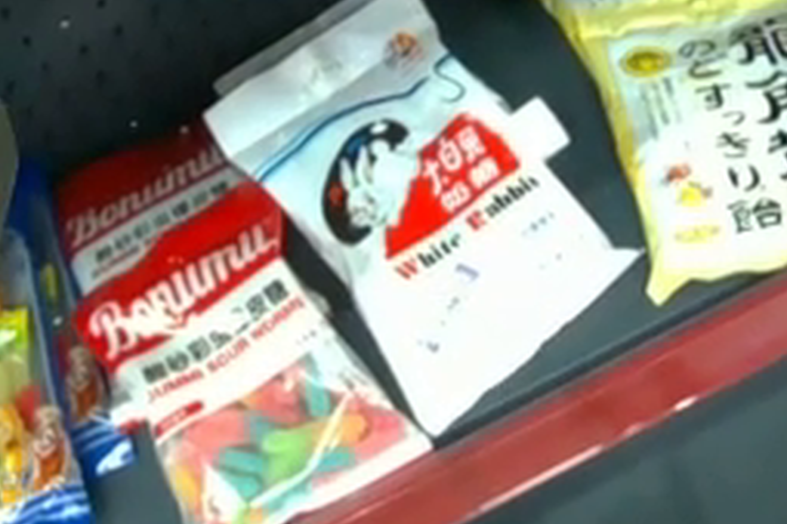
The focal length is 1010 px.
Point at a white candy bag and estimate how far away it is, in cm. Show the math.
Location: (374, 137)
Edge pixels: (290, 53), (536, 350)
Size in pixels = √((536 − 290)² + (350 − 53)²) = 386 px
True size ≈ 21.0 cm
Depth = focal length × true size / size in pixels = 1010 × 21.0 / 386 = 54.9 cm
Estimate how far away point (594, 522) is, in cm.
83.1
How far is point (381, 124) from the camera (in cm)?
54.5
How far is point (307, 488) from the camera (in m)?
0.486
